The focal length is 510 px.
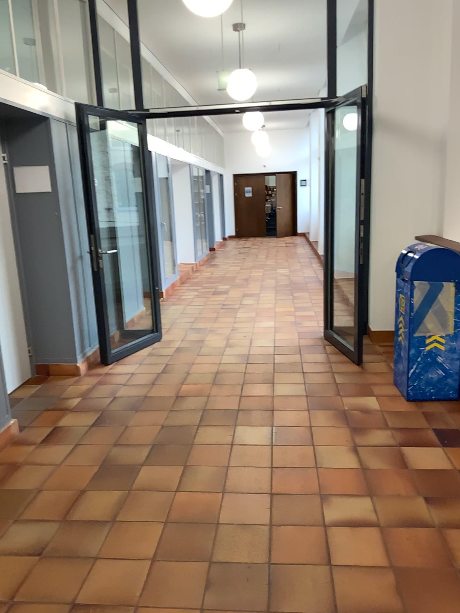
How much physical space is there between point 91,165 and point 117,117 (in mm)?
599

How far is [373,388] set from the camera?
388cm

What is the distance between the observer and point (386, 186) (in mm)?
4922

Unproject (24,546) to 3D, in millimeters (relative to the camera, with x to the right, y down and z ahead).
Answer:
(-910, 1094, 2260)

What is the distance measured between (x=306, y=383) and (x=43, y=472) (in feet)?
6.73

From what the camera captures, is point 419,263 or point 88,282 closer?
point 419,263

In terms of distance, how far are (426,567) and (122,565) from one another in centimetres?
124

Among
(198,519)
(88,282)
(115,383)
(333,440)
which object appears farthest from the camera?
(88,282)

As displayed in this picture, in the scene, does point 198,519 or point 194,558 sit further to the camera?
point 198,519

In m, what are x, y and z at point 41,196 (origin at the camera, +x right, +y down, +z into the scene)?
(-1.54, -0.85, 4.16)

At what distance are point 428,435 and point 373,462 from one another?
1.65 ft

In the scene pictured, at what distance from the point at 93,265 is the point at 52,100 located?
140 cm

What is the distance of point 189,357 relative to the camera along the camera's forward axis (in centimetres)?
478

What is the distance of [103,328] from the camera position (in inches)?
188

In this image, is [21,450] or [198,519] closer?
[198,519]

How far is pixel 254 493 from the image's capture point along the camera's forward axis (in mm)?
2596

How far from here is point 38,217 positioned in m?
4.20

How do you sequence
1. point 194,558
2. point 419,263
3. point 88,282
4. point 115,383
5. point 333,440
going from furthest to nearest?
point 88,282
point 115,383
point 419,263
point 333,440
point 194,558

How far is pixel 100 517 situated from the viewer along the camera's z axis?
244 centimetres

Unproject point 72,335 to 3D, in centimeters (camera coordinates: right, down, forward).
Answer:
(-136, 31, 442)

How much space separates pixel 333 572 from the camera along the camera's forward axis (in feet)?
6.71

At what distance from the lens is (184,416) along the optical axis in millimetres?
3521

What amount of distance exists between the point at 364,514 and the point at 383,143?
3.63 meters
